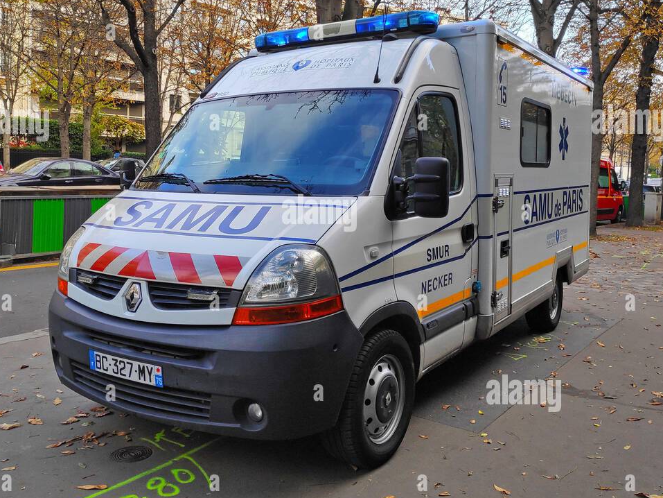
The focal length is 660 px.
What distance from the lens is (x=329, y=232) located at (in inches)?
137

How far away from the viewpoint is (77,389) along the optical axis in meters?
3.86

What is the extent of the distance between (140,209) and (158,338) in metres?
1.06

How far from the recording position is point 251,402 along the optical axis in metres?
3.33

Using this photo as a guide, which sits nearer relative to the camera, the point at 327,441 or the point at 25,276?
the point at 327,441

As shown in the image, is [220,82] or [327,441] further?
[220,82]

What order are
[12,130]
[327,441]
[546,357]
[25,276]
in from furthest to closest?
[12,130], [25,276], [546,357], [327,441]

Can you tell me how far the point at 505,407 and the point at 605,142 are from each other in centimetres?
5883

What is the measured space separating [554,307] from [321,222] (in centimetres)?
485

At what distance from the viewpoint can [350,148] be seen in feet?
13.2

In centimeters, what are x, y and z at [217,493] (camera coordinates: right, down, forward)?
(-63, 134, 362)

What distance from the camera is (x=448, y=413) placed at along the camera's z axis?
16.1 feet

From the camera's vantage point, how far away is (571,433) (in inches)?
183

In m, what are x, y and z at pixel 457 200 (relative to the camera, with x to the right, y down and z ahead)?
(0.89, -0.34, 4.70)

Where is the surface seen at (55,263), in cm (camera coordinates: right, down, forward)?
(-462, 25, 1099)

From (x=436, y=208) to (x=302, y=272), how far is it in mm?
1011

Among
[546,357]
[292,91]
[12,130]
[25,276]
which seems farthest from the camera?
[12,130]

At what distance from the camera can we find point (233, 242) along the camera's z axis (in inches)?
136

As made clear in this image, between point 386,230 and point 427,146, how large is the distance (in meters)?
0.84

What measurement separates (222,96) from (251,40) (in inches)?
952

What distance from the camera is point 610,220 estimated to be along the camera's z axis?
2655 centimetres

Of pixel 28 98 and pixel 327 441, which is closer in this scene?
pixel 327 441

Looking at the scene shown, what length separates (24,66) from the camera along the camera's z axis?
32.0 m
